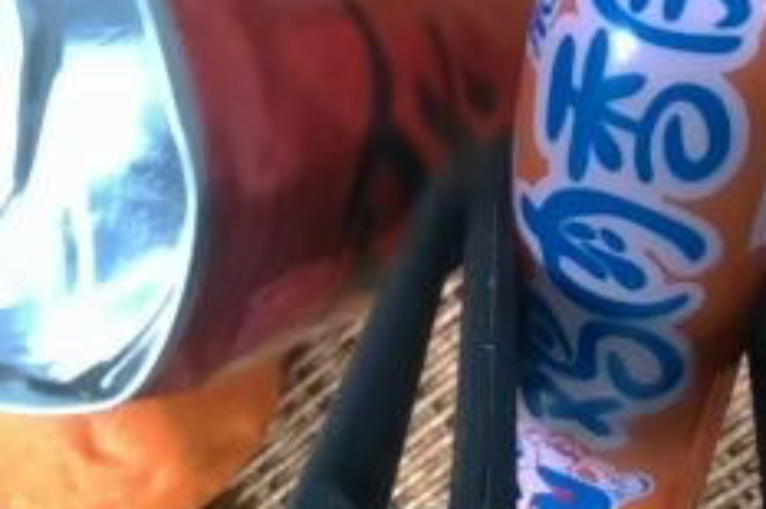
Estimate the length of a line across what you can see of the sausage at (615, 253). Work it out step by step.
Real size: about 2.5 cm
Opposite edges: (517, 237), (764, 278)
Apparent size = sqrt((764 - 517)^2 + (278 - 237)^2) = 250 px
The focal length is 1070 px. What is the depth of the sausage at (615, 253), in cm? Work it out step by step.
Distance from the camera = focal length * real size / apparent size = 1070 * 2.5 / 250 = 10.7 cm
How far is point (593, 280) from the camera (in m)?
0.104
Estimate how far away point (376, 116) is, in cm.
11.7
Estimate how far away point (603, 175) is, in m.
0.097
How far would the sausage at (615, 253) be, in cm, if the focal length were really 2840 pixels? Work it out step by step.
Distance from the camera = focal length * real size / apparent size = 2840 * 2.5 / 250 = 28.4 cm
